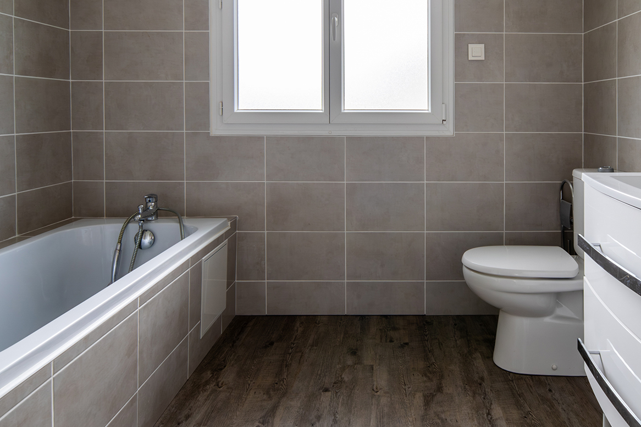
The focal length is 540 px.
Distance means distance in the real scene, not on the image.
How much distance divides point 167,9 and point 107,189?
949 millimetres

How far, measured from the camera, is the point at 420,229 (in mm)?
2711

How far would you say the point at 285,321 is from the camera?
8.97 ft

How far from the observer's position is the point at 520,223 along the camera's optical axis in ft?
8.78

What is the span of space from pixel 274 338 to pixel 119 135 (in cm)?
126

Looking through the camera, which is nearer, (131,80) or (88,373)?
(88,373)

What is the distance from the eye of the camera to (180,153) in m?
2.71

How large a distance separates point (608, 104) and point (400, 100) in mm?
941

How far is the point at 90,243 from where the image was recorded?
254cm

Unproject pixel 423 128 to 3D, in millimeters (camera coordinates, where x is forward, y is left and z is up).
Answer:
(2627, -510, 424)

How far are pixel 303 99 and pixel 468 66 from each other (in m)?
0.83

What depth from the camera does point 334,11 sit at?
2.57m

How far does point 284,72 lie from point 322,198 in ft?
2.15

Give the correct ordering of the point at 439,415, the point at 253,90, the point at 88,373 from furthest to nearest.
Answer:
the point at 253,90 > the point at 439,415 > the point at 88,373

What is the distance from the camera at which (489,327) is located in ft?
8.58

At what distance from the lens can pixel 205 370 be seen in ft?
7.34

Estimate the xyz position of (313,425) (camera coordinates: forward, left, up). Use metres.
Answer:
(1.84, 0.02, -0.68)

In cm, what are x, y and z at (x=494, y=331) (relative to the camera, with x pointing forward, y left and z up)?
(257, -82, -54)

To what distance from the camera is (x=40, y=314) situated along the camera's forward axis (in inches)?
87.8

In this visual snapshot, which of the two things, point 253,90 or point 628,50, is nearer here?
point 628,50

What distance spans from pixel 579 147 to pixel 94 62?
2.45 meters

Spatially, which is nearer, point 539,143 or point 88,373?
point 88,373

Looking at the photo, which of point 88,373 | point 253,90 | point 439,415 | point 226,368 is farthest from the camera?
point 253,90
